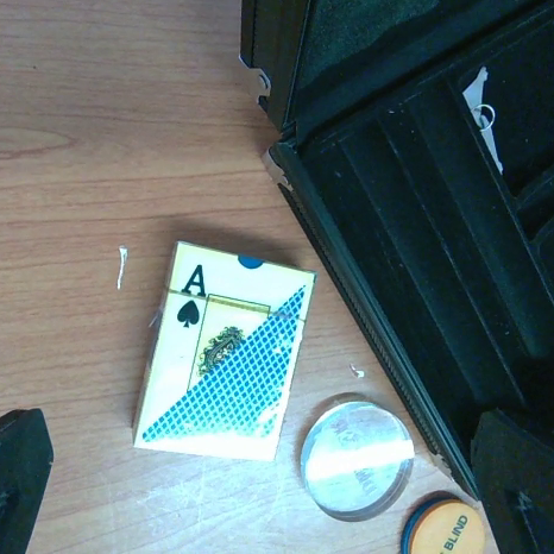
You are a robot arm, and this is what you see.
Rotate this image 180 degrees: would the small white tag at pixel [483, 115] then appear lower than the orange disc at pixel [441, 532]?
yes
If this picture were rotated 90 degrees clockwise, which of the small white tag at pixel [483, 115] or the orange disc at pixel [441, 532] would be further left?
the orange disc
